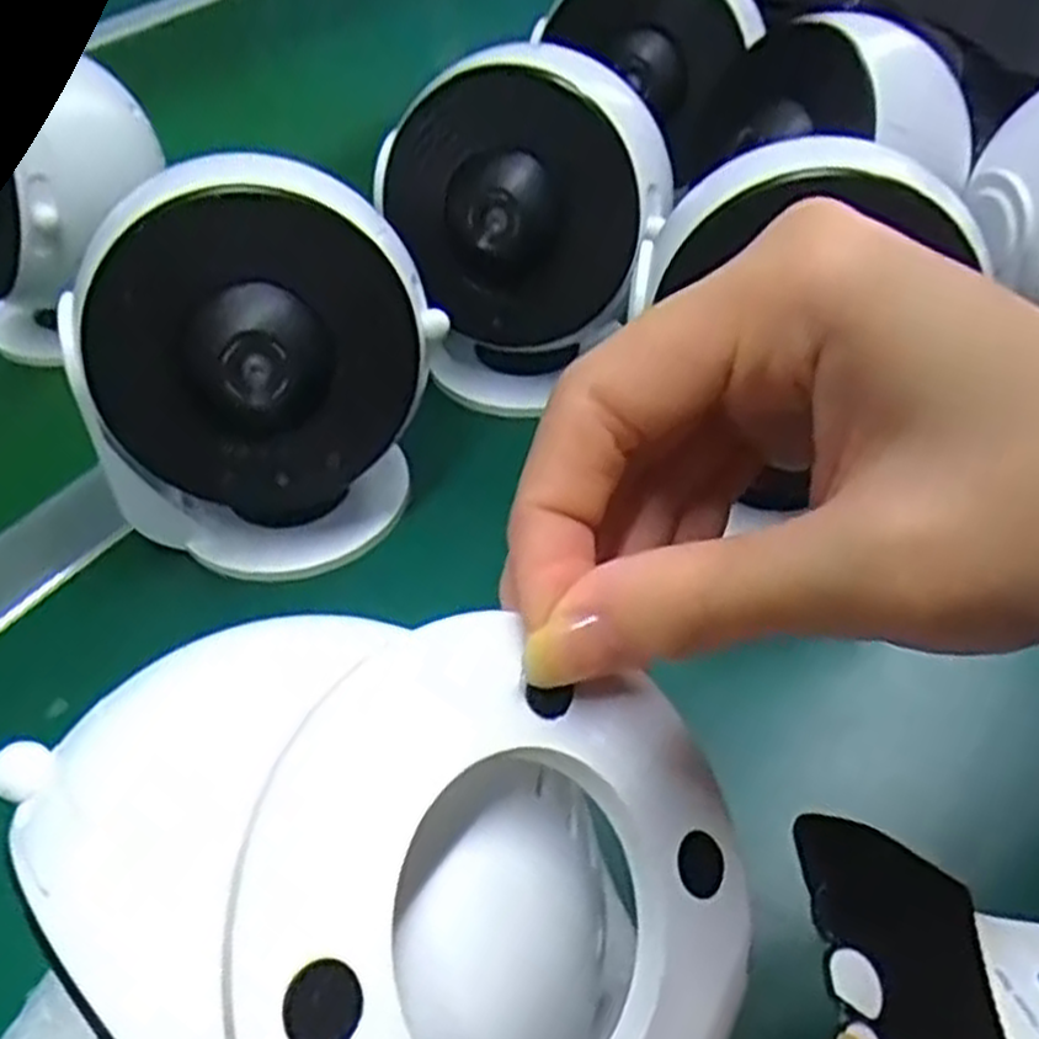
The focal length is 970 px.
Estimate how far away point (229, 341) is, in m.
0.275
